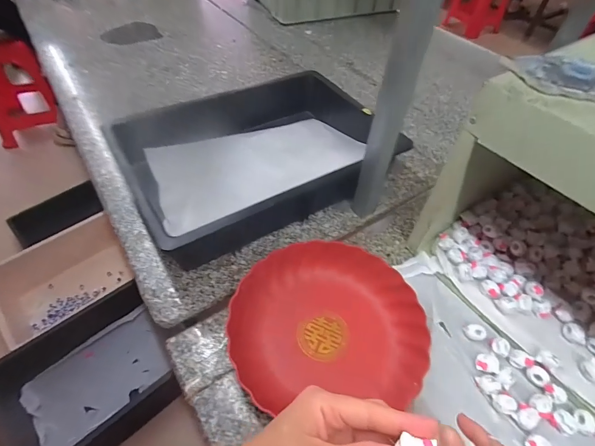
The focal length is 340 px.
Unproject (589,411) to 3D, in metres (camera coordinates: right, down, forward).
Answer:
(0.345, 0.224, 0.401)

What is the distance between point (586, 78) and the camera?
338 millimetres

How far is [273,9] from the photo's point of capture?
1187 millimetres

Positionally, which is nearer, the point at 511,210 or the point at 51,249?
the point at 511,210

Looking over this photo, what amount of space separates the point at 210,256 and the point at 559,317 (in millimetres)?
502

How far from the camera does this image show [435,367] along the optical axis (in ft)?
1.385

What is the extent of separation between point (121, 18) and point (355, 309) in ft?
3.955

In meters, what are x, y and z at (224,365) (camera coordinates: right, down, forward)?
(-0.092, 0.179, 0.428)

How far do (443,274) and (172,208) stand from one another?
0.445 meters

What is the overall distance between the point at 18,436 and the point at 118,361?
0.316 meters

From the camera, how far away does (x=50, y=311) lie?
1252mm

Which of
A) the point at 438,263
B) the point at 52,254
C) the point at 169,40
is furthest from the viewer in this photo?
the point at 52,254

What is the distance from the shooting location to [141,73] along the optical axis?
902mm

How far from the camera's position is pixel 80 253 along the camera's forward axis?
1.396 m

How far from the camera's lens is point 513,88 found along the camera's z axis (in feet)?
1.100

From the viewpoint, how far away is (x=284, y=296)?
18.84 inches

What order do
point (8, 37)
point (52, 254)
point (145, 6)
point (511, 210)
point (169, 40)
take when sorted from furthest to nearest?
point (8, 37), point (52, 254), point (145, 6), point (169, 40), point (511, 210)

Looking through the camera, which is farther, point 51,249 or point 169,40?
point 51,249

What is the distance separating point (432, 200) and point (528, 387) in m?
0.264

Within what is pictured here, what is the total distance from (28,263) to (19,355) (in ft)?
1.269

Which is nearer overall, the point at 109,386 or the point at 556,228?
the point at 556,228

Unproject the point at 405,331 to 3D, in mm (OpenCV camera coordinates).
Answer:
(139, 140, 436)

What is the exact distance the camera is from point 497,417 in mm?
402
